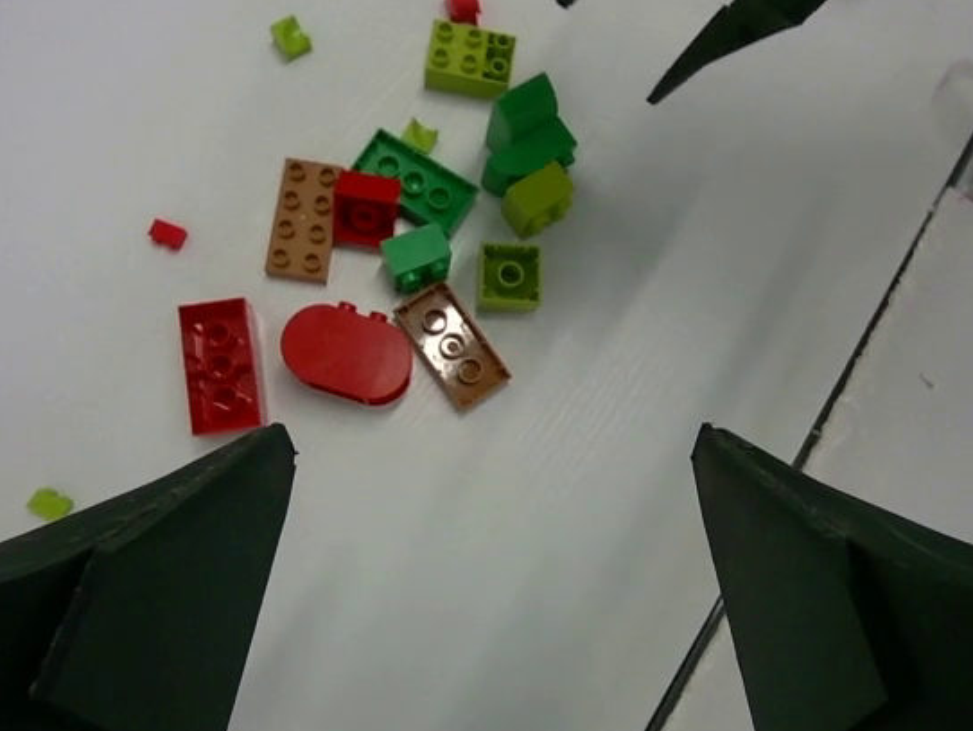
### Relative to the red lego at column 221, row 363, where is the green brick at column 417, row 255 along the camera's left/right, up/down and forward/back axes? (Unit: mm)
94 millimetres to the right, 53 millimetres up and 9 millimetres forward

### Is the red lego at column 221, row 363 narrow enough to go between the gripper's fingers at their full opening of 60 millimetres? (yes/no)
yes

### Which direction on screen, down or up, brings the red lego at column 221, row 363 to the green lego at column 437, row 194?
up

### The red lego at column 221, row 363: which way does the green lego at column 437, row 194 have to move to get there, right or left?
left

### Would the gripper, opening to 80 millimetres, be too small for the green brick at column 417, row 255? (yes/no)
no

